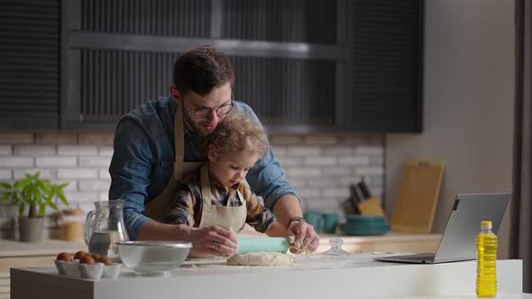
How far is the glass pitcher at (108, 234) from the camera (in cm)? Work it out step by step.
Opposite edges: (112, 200), (112, 261)
Real size: about 17.6 cm
Size in the image = 261 - 200 = 61 px
Focal length: about 900 px
Depth = focal length * real size / size in the image = 900 * 17.6 / 61 = 259.7 cm
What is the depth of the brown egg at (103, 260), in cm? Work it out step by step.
Opposite edges: (92, 256), (112, 261)
Real size: about 5.5 cm
Size in the image = sqrt((112 - 92)^2 + (261 - 256)^2) = 21 px
Depth = focal length * real size / size in the image = 900 * 5.5 / 21 = 235.7 cm
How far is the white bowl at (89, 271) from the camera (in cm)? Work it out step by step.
Opposite edges: (78, 267), (104, 267)
Real size: about 6.8 cm
Size in the image = 104 - 78 = 26 px
Depth = focal length * real size / size in the image = 900 * 6.8 / 26 = 235.4 cm
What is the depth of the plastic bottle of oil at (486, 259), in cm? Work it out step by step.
Opposite edges: (487, 221), (486, 298)
Real size: about 24.7 cm
Size in the image = sqrt((487 - 486)^2 + (298 - 221)^2) = 77 px
Depth = focal length * real size / size in the image = 900 * 24.7 / 77 = 288.7 cm
